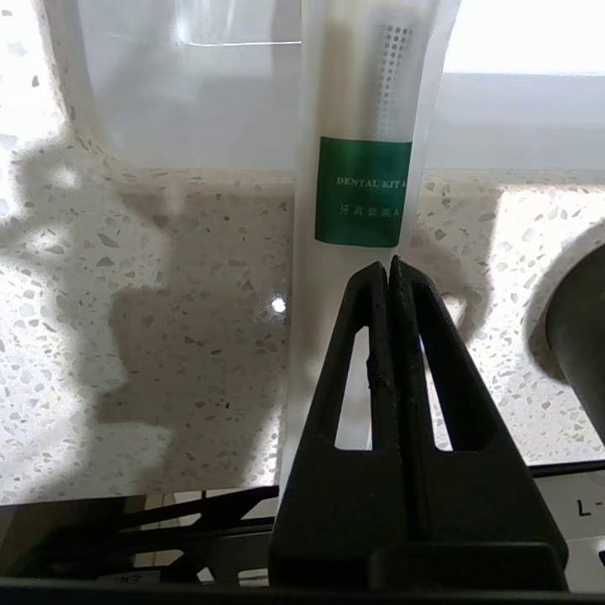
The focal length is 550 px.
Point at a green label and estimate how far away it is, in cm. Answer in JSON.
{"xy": [363, 169], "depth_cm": 13.8}
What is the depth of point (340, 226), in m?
0.147
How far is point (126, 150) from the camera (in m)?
0.146
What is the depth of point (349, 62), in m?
0.127
